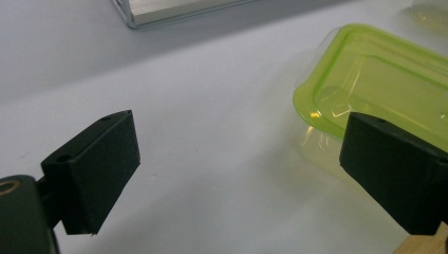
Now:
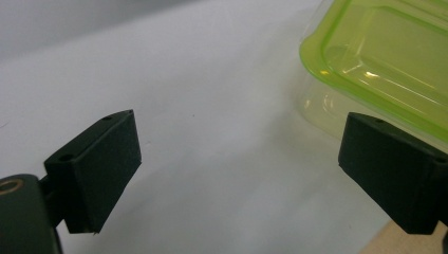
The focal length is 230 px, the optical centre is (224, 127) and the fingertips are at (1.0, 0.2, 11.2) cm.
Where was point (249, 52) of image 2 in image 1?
[250, 90]
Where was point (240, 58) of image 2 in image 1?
[241, 96]
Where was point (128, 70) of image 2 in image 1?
[138, 105]
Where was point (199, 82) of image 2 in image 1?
[202, 117]
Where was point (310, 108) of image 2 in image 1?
[306, 145]
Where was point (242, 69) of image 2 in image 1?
[243, 106]
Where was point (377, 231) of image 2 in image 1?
out of view
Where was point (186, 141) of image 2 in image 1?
[188, 173]
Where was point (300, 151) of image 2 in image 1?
[296, 186]
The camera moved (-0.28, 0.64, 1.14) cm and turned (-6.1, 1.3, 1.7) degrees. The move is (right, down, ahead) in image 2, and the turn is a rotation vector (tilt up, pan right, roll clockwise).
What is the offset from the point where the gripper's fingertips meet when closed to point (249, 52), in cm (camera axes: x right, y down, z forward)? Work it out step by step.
Same point in image 1: (250, 90)
Lens distortion: small
With the camera's turn undone = (250, 90) rotated by (6.1, -1.3, -1.7) degrees = (244, 64)
Disparity in y = 64 - 52 = 12 px
Pixels from centre = 64 - 127 = -63 px
Depth = (focal length × move down - pixels from centre × move ahead) / disparity = (230 × 0.64 - (-63) × 1.14) / 12 = (147.2 - (-71.82)) / 12 = 219.02 / 12 = 18.3 cm
Right of the camera = (x - centre x) × depth / focal length = (249 - 224) × 18.3 / 230 = 2.0 cm
Down from the camera = (y - centre y) × depth / focal length = (52 - 127) × 18.3 / 230 = -6.0 cm
From the fingertips = (right, down, depth) - fingertips = (2.0, -6.0, 18.3) - (1.0, 0.2, 11.2) = (1.0, -6.2, 7.1) cm
Between the fingers? no
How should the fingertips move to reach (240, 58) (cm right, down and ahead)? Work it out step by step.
Same point in image 1: (241, 96)
Lens distortion: small
With the camera's turn undone = (241, 96) rotated by (6.1, -1.3, -1.7) degrees = (235, 70)
Disparity in y = 70 - 58 = 12 px
Pixels from centre = 70 - 127 = -57 px
Depth = (focal length × move down - pixels from centre × move ahead) / disparity = (230 × 0.64 - (-57) × 1.14) / 12 = (147.2 - (-64.98)) / 12 = 212.18 / 12 = 17.7 cm
Right of the camera = (x - centre x) × depth / focal length = (240 - 224) × 17.7 / 230 = 1.2 cm
Down from the camera = (y - centre y) × depth / focal length = (58 - 127) × 17.7 / 230 = -5.3 cm
From the fingertips = (right, down, depth) - fingertips = (1.2, -5.3, 17.7) - (1.0, 0.2, 11.2) = (0.2, -5.5, 6.5) cm
Between the fingers? no
